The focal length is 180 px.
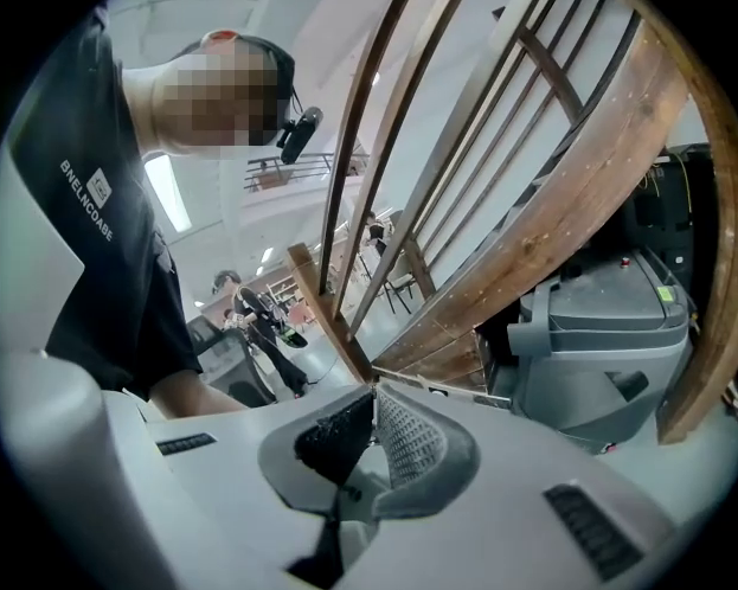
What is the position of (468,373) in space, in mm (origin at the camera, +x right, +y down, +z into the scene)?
(531, 423, 826)

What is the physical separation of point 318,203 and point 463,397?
4044 mm

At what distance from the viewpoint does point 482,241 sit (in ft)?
5.300

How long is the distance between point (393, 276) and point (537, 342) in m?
2.055

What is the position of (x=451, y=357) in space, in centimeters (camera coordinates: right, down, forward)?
(43.6, 32.9, 85.3)

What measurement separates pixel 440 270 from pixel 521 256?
5.935 ft

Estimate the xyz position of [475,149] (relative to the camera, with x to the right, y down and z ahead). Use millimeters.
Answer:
(979, -1354, 1218)

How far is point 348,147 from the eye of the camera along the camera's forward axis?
0.567 metres

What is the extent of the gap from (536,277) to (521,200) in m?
1.281

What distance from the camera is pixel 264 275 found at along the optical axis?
5281mm

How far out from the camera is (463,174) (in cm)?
141.8

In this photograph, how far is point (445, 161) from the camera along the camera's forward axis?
388 mm

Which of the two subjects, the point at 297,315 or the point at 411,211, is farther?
the point at 297,315

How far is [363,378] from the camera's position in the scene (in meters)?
1.526

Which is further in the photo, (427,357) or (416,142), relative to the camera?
(416,142)

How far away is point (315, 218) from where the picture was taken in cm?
429.9

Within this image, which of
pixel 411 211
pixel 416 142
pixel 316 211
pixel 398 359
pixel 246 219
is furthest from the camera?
pixel 316 211

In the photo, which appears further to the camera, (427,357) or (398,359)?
(398,359)

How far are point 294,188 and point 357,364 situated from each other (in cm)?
348.1

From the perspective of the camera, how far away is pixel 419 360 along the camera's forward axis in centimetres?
106.6

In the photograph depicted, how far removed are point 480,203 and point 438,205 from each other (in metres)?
0.452

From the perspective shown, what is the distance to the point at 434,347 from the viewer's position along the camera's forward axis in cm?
91.2

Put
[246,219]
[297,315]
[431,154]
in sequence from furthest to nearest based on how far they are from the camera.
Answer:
1. [297,315]
2. [246,219]
3. [431,154]
